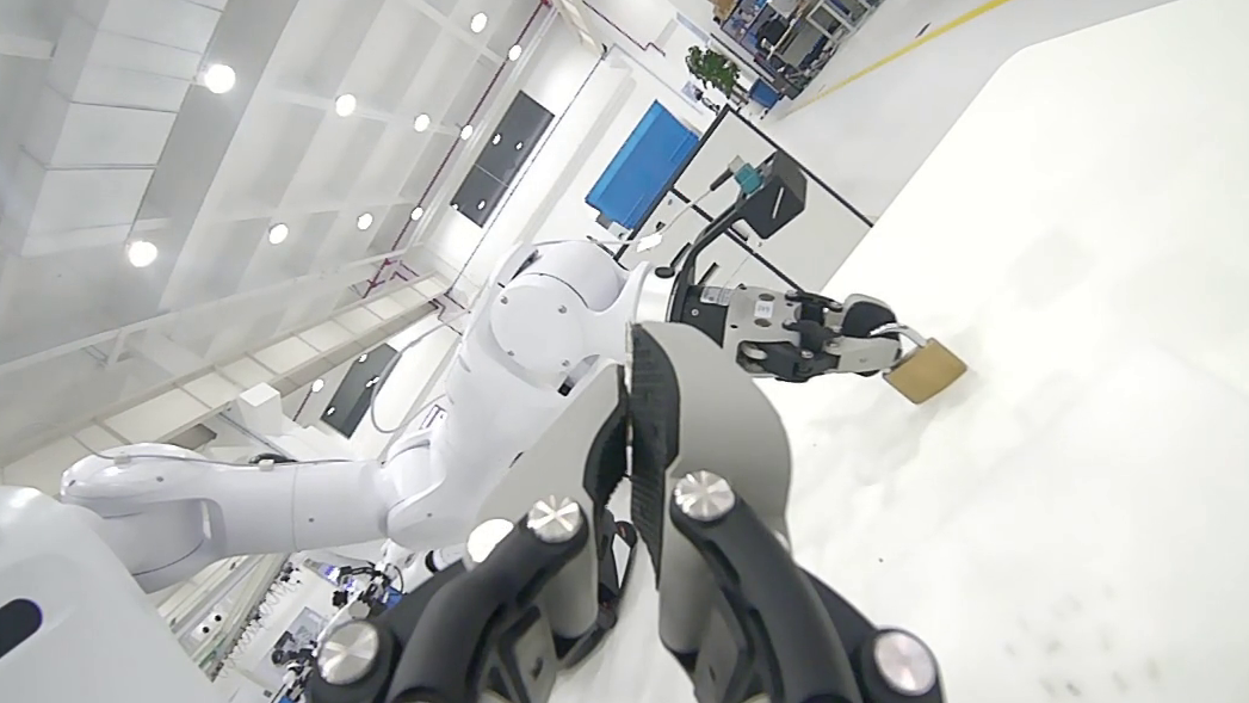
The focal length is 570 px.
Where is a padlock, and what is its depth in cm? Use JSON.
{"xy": [926, 370], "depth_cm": 38.5}
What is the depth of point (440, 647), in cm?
6.7
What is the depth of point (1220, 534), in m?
0.192
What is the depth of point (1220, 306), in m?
0.242
